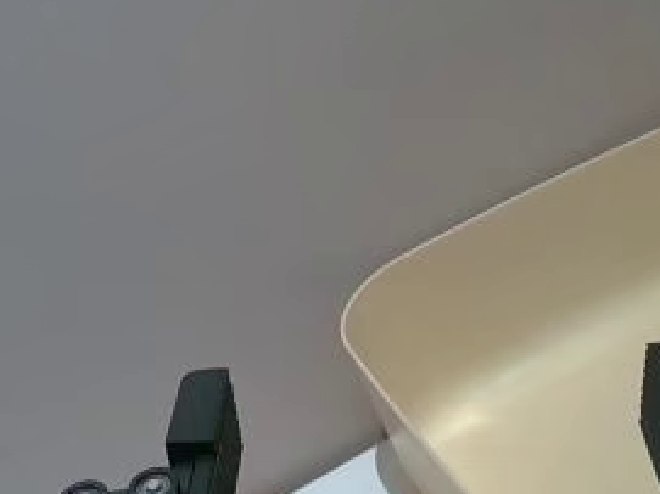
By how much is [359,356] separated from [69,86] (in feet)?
0.503

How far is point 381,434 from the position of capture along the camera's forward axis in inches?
17.17

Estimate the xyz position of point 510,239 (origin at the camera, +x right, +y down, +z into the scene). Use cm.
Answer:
(8.0, -0.3, 42.1)

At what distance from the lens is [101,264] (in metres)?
0.359

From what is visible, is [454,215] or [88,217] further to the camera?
[454,215]

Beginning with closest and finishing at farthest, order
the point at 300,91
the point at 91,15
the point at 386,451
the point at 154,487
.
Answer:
1. the point at 154,487
2. the point at 91,15
3. the point at 300,91
4. the point at 386,451

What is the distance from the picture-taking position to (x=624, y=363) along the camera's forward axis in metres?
0.405

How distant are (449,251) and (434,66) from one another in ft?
0.257

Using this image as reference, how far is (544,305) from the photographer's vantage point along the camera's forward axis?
1.424 ft

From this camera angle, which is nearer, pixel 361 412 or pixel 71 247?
pixel 71 247

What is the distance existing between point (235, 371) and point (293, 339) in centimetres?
2.8

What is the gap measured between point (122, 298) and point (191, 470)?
0.692 feet

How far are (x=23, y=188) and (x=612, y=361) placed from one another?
24.9 cm

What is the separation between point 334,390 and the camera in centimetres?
42.3

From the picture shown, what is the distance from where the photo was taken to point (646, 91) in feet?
1.484

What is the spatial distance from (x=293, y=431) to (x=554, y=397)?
11.2cm

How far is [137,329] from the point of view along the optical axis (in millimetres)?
375

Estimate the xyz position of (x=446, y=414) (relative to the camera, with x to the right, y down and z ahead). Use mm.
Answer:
(49, 70, 404)

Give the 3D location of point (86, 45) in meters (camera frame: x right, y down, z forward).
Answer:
(-0.082, -0.069, 0.328)

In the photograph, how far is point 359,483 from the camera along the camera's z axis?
0.407 meters

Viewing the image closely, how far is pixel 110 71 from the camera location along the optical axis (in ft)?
1.100

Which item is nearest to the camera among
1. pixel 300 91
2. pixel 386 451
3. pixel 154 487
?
pixel 154 487

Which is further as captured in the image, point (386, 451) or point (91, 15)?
point (386, 451)
